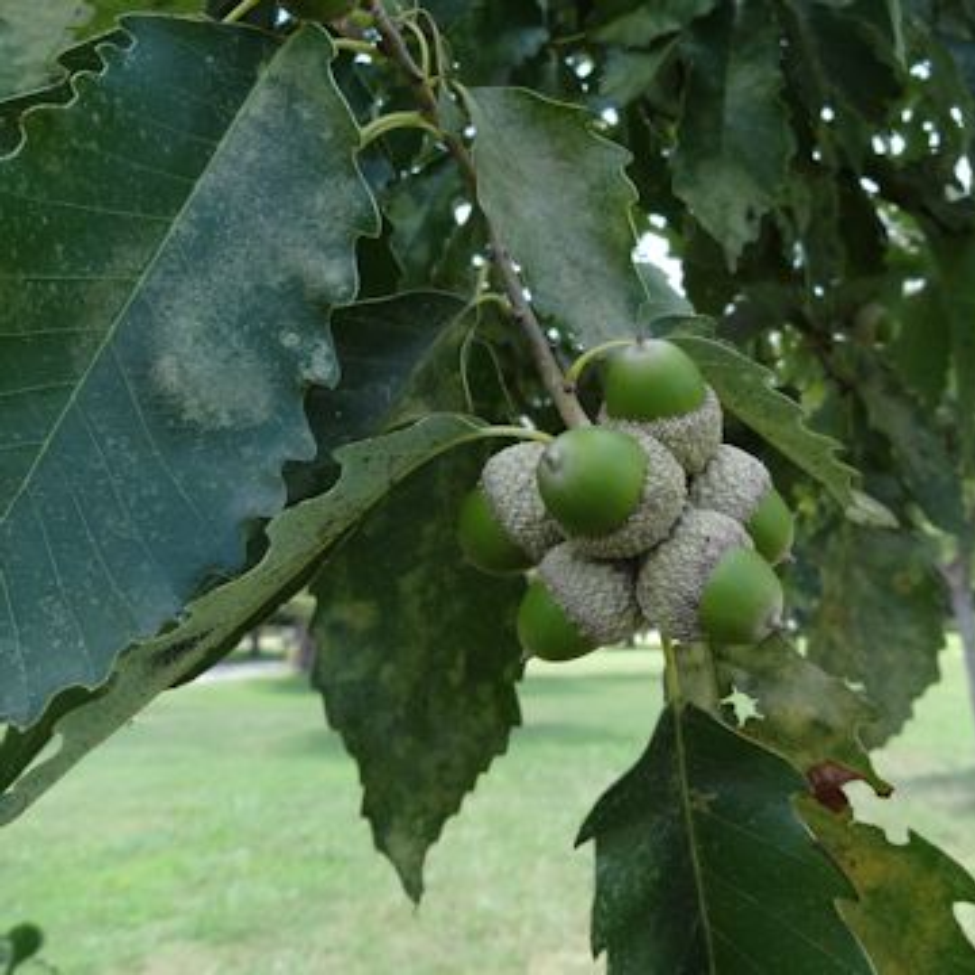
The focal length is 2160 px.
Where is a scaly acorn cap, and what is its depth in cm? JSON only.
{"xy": [691, 572], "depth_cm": 33.1}
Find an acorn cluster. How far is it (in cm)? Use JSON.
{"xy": [635, 518], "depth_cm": 32.8}
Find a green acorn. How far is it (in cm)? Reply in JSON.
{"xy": [710, 583], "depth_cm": 32.8}
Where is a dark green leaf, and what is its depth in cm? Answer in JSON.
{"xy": [415, 664], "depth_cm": 38.7}
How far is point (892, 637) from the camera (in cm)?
56.9
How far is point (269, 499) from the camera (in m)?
0.299
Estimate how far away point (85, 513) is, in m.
0.294
